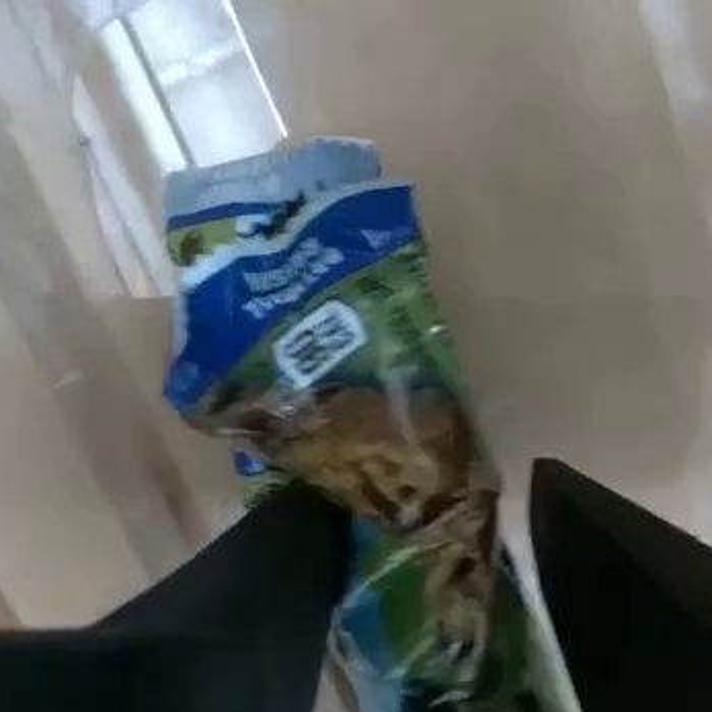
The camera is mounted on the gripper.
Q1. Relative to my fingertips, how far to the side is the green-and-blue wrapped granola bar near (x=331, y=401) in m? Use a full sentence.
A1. Laterally, the green-and-blue wrapped granola bar near (x=331, y=401) lies away from the gripper tips by 0.015 m to the left.

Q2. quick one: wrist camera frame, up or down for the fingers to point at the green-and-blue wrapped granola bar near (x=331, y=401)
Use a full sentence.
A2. In my own camera frame, to point at the green-and-blue wrapped granola bar near (x=331, y=401) I have to go up.

